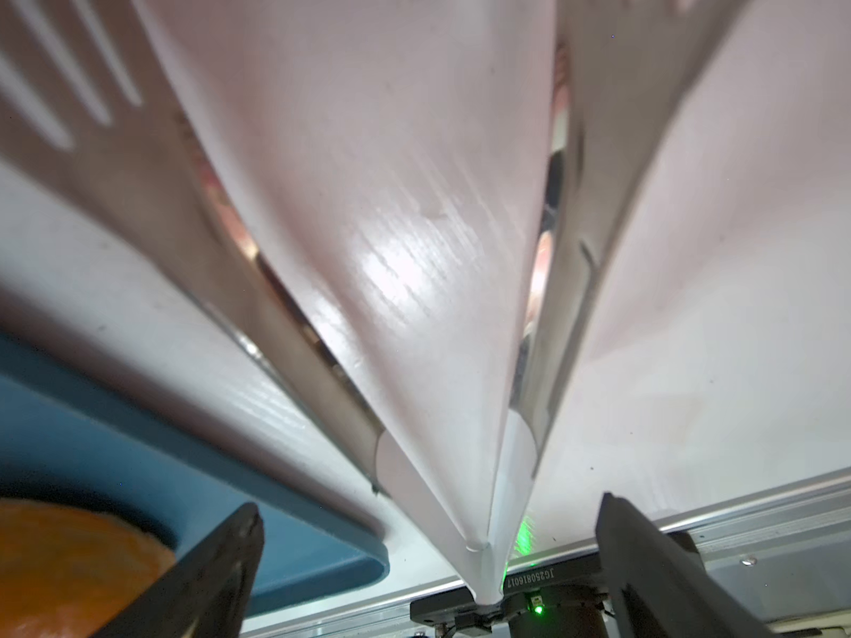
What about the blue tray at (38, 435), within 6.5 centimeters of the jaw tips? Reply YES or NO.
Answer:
NO
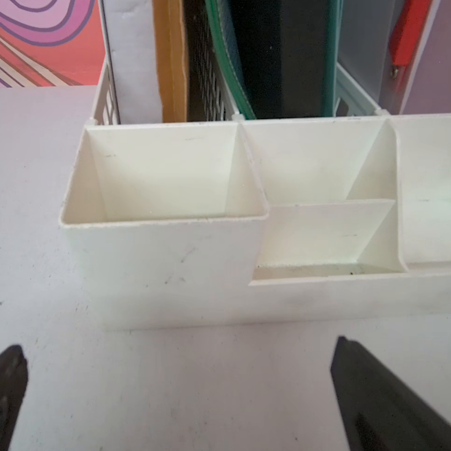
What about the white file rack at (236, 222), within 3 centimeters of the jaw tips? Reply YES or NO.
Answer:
NO
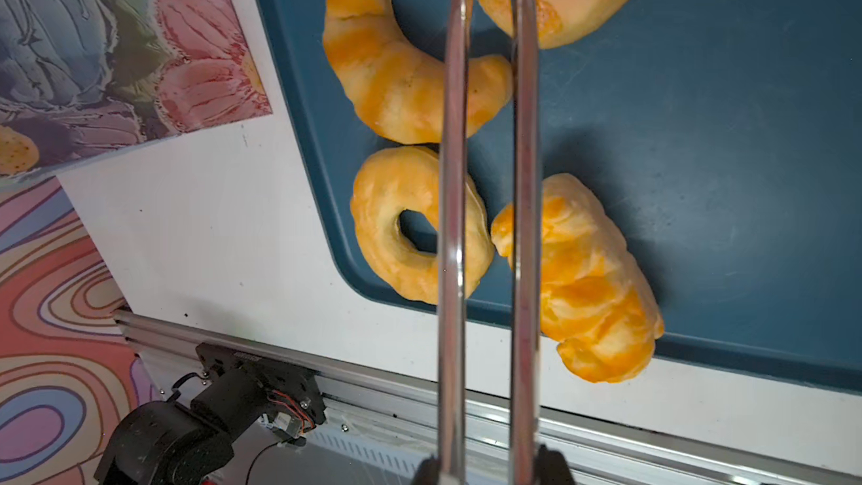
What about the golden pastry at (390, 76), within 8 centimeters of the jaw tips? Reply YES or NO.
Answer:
NO
